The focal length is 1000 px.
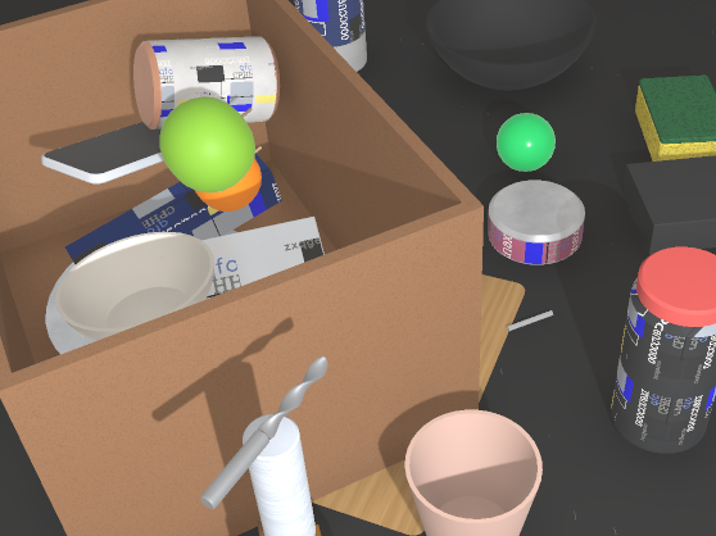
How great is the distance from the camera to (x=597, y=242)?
2.962ft

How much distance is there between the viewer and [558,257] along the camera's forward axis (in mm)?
879

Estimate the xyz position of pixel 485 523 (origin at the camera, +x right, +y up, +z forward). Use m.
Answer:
(0.078, -0.156, 0.611)

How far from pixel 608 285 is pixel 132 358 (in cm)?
46.1

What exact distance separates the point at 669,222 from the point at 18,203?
1.922 feet

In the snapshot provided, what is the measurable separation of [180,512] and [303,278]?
196 millimetres

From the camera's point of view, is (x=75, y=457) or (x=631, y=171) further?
(x=631, y=171)

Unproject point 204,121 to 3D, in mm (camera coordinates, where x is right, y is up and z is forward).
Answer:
(-114, 109, 739)

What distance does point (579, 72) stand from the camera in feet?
3.625

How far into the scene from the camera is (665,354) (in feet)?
2.164

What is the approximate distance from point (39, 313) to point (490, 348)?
1.300 ft

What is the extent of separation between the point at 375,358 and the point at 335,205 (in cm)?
24.3

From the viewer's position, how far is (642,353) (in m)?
0.674

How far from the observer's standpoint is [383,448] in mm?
723

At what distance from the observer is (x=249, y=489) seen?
681 millimetres

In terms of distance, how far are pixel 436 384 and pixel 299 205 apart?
1.038 feet

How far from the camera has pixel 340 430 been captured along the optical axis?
0.687 meters

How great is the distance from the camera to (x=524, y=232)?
867 millimetres

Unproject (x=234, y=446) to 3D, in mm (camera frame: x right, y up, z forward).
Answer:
(-80, -116, 646)
